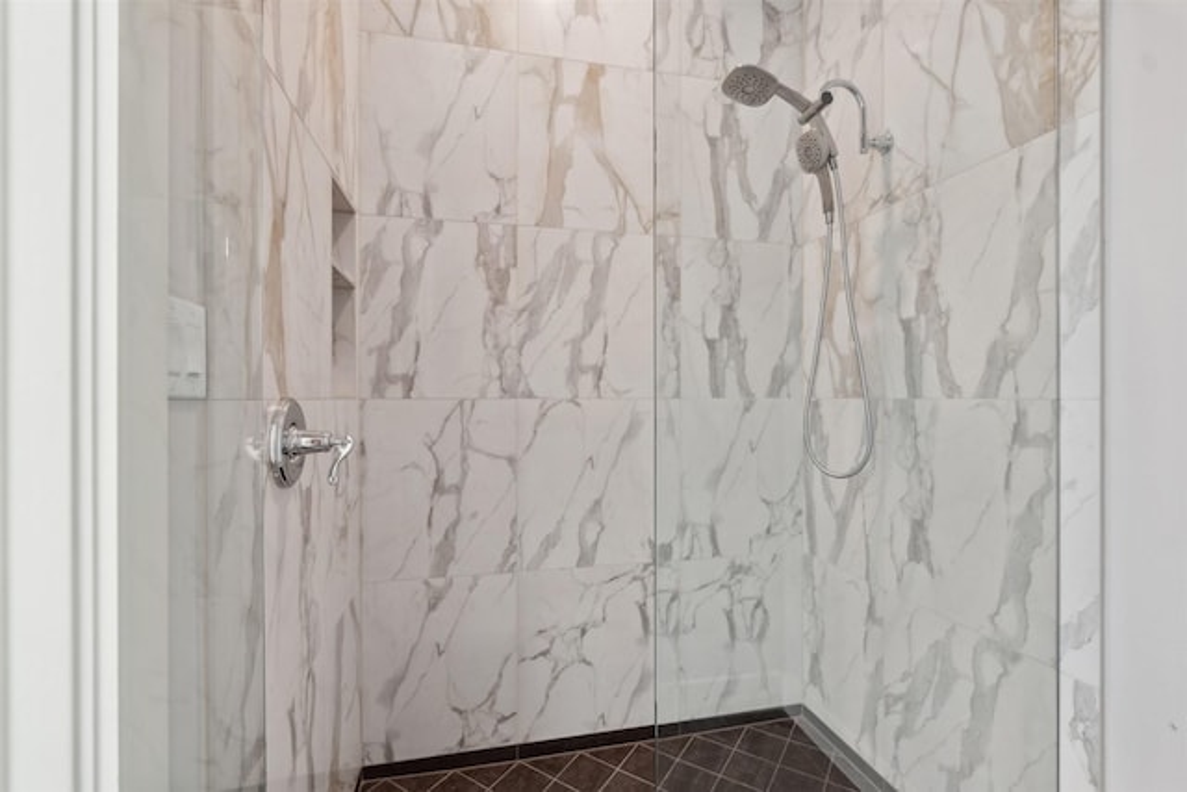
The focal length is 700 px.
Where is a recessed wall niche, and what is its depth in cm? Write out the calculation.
Position in the image: (344, 297)
Edge pixels: (336, 184), (344, 397)
Span in pixels = √((344 - 336)² + (397 - 184)²) = 213 px
Real span ≈ 57.2 cm
Distance from the camera = focal length × real span / span in pixels = 700 × 57.2 / 213 = 188.0 cm
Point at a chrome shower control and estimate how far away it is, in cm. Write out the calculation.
Position in the image: (299, 444)
Edge pixels: (268, 425), (340, 466)
Span in pixels = √((340 - 268)² + (466 - 425)²) = 83 px
Real span ≈ 13.2 cm
Distance from the camera = focal length × real span / span in pixels = 700 × 13.2 / 83 = 111.3 cm
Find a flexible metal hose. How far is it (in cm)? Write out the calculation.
Position in the image: (855, 345)
Edge pixels: (833, 164), (837, 475)
Span in pixels = √((837 - 833)² + (475 - 164)²) = 311 px
Real span ≈ 64.3 cm
Distance from the camera = focal length × real span / span in pixels = 700 × 64.3 / 311 = 144.7 cm
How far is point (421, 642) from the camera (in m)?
1.96
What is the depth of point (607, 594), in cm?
208.7
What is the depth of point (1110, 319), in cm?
108.2
